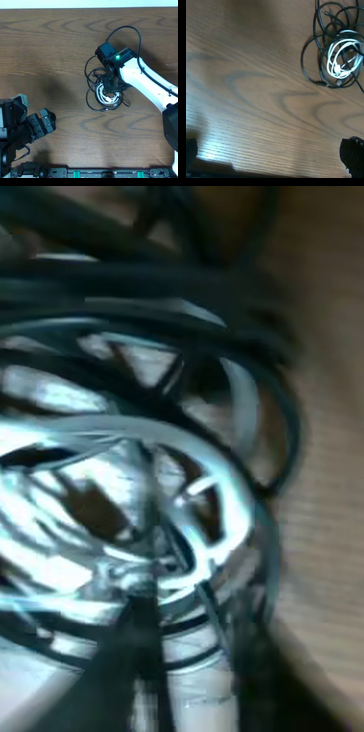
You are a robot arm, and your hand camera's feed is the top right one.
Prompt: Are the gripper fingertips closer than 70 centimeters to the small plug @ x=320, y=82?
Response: Yes.

